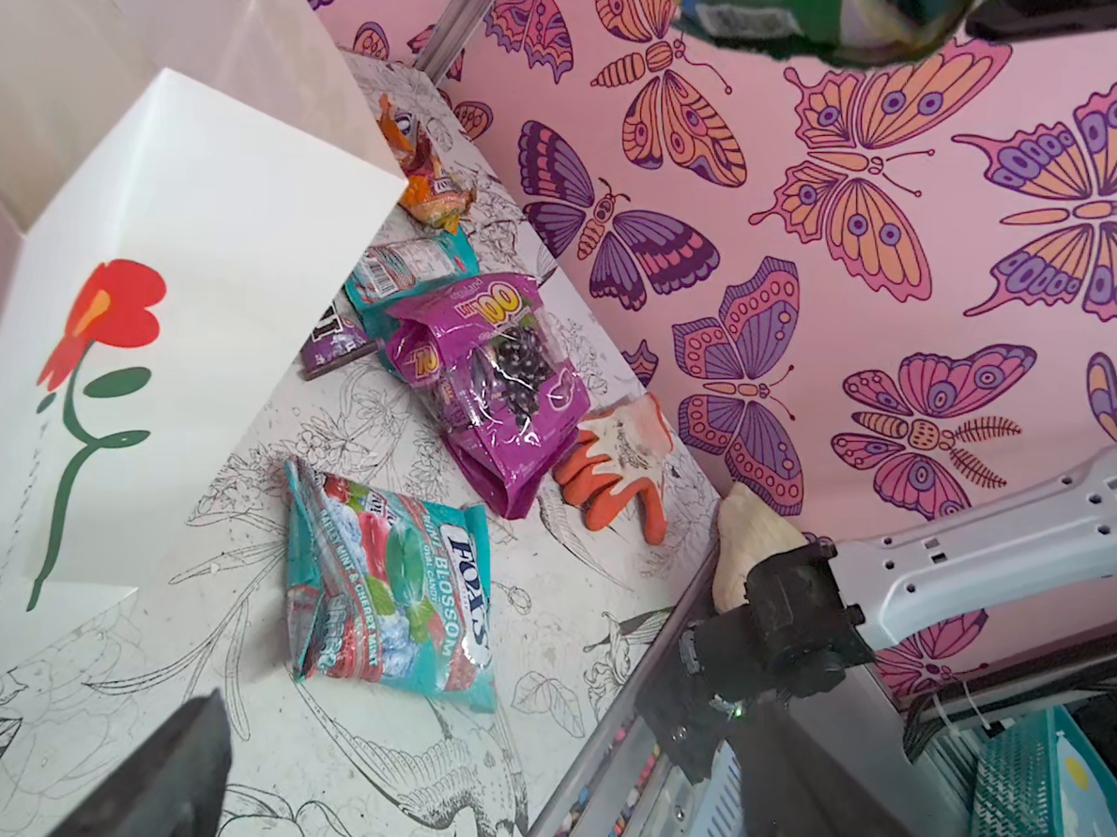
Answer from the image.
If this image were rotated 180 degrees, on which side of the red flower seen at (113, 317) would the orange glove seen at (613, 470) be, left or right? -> Left
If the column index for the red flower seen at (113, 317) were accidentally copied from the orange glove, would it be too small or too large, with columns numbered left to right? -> Too large
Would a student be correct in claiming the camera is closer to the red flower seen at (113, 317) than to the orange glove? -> Yes
